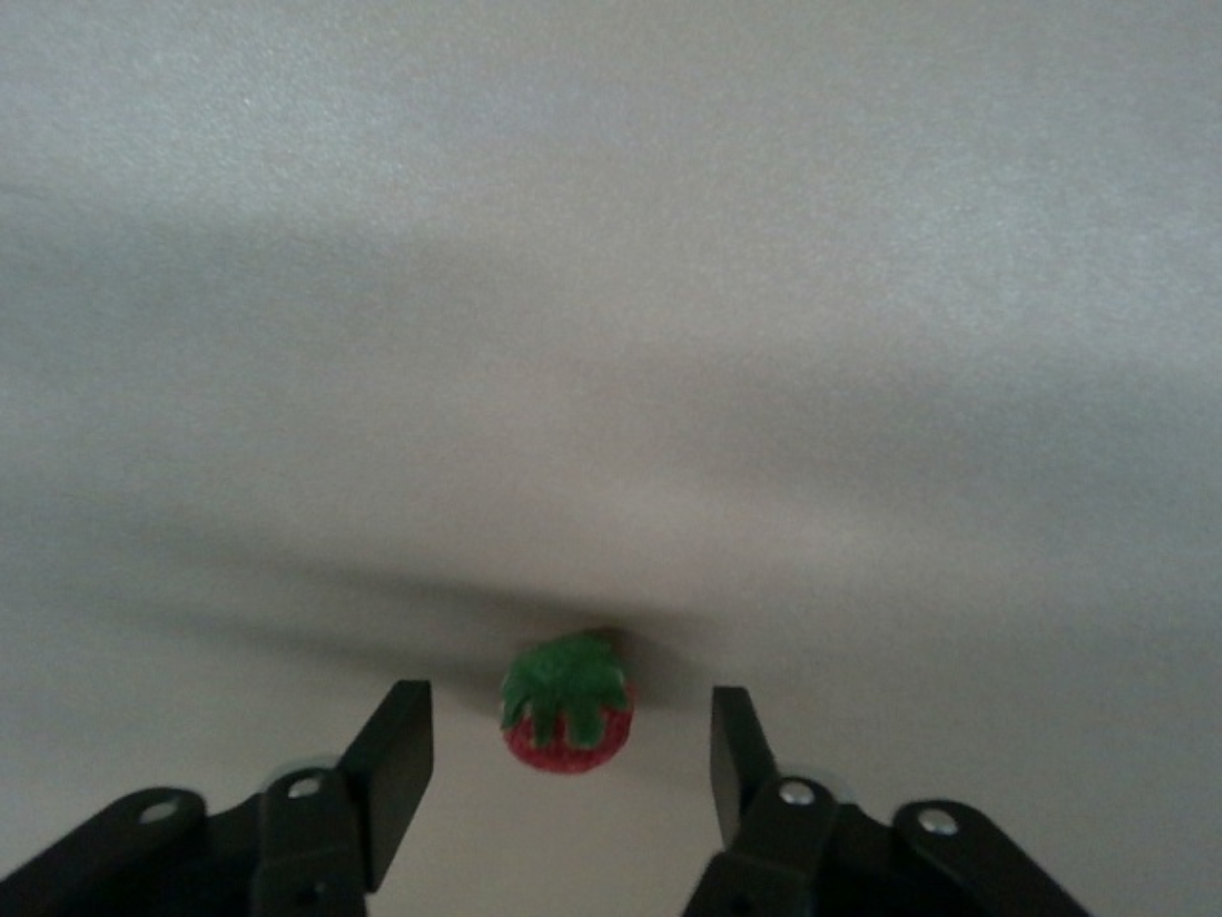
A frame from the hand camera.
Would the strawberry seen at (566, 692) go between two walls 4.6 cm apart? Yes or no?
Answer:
Yes.
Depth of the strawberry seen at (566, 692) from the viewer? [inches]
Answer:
About 6.5 in.
